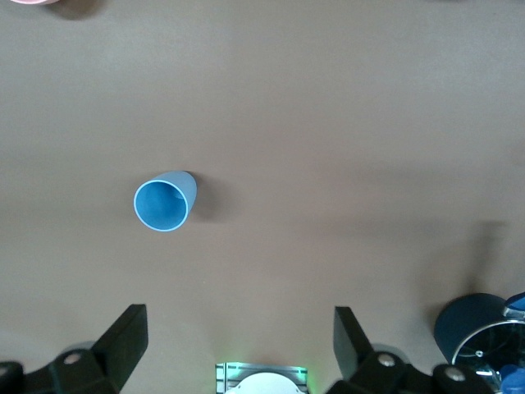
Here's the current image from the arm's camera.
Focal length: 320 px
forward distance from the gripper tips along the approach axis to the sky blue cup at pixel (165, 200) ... 36.2 cm
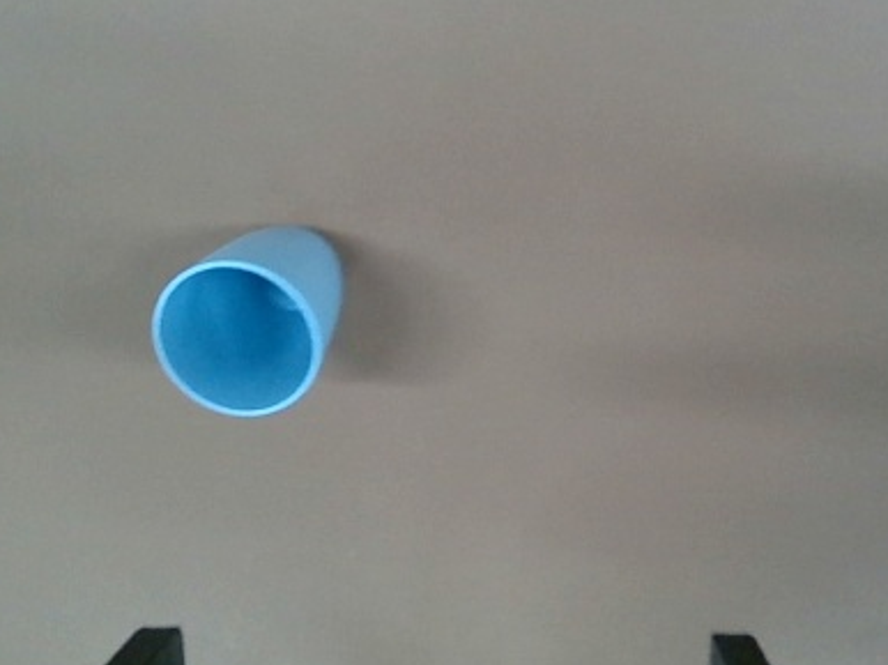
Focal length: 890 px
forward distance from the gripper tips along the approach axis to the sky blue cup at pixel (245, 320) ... 32.2 cm
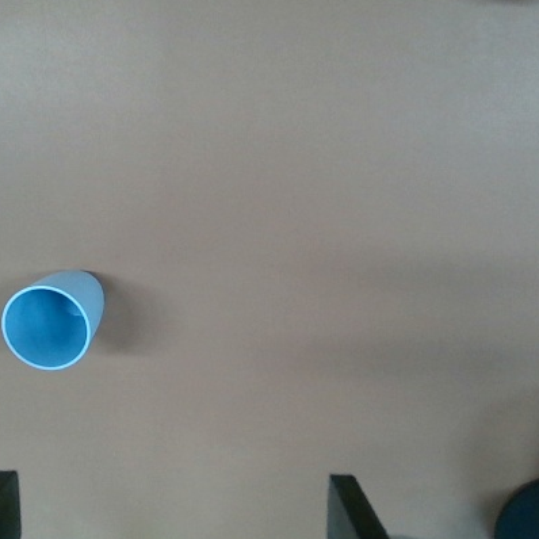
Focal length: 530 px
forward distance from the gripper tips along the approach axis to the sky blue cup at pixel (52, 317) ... 36.8 cm
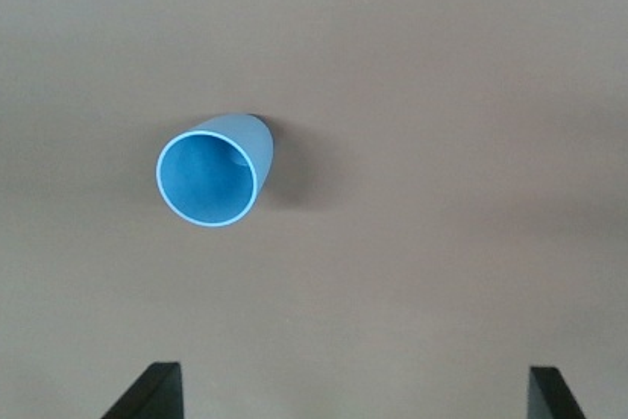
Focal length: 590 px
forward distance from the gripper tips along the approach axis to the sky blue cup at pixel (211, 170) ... 35.8 cm
